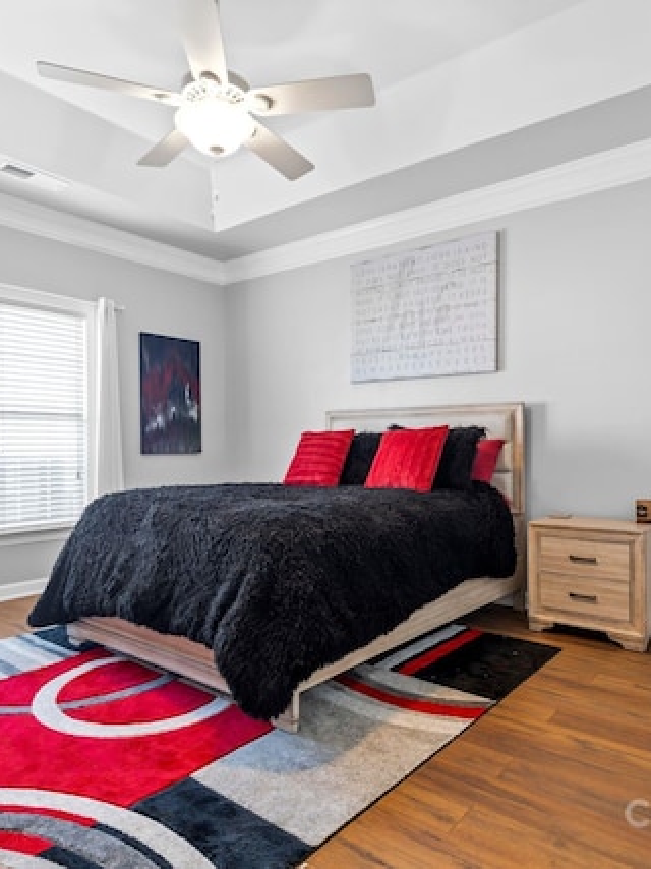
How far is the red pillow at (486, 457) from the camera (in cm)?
380.3
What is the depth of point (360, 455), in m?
4.11
